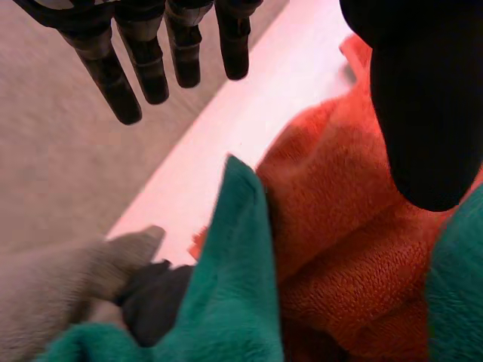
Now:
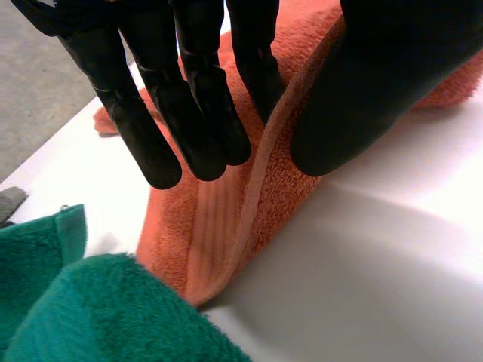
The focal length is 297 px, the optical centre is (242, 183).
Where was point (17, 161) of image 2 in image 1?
[128, 201]
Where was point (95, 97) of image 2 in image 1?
[188, 130]
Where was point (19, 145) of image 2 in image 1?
[129, 186]
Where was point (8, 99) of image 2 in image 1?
[118, 144]
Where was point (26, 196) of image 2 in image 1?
[165, 233]
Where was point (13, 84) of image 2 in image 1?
[121, 129]
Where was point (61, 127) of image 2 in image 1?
[161, 164]
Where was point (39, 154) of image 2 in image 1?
[148, 191]
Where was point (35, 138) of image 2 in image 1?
[140, 177]
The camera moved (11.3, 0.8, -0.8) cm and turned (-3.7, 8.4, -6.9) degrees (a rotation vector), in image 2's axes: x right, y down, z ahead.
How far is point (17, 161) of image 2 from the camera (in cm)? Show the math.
Same point in image 1: (128, 201)
Lens distortion: small
Without the rotation = (128, 201) rotated by (3.7, -8.4, 6.9) degrees = (75, 165)
Disparity in x = 75 − 17 = 58 px
Pixels from centre = 75 − 242 = -167 px
Depth = (focal length × move right − pixels from centre × move ahead) / disparity = (297 × 11.3 − (-167) × (-0.8)) / 58 = (3356.1 − 133.6) / 58 = 3222.5 / 58 = 55.6 cm
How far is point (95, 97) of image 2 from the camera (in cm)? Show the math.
Same point in image 1: (188, 130)
Lens distortion: small
Without the rotation = (188, 130) rotated by (3.7, -8.4, 6.9) degrees = (149, 98)
Disparity in x = 149 − 95 = 54 px
Pixels from centre = 149 − 242 = -93 px
Depth = (focal length × move right − pixels from centre × move ahead) / disparity = (297 × 11.3 − (-93) × (-0.8)) / 54 = (3356.1 − 74.4) / 54 = 3281.7 / 54 = 60.8 cm
